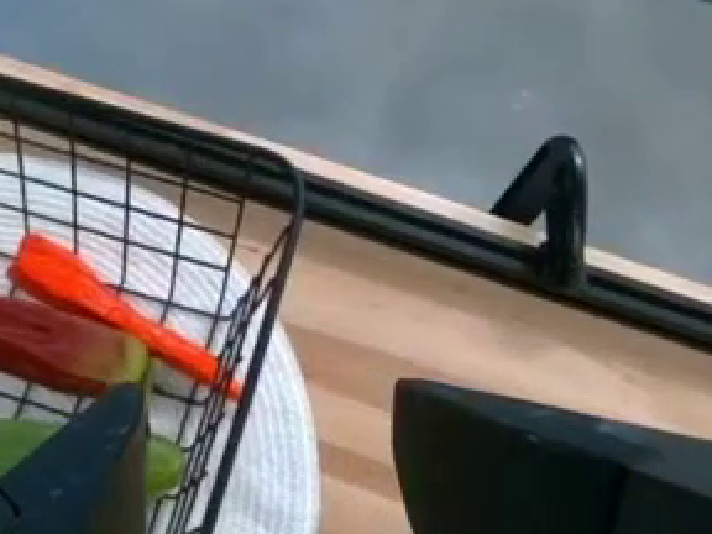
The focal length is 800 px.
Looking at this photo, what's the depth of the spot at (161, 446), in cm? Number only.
37.3

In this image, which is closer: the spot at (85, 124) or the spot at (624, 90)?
spot at (85, 124)

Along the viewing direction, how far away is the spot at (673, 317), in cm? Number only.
49.7

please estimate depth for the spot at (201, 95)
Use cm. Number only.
154.9

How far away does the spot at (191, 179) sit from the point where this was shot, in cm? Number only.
47.8

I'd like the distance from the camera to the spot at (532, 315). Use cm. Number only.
49.5

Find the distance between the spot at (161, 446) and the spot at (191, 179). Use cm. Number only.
17.5

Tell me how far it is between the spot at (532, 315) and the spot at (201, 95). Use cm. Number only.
118.6

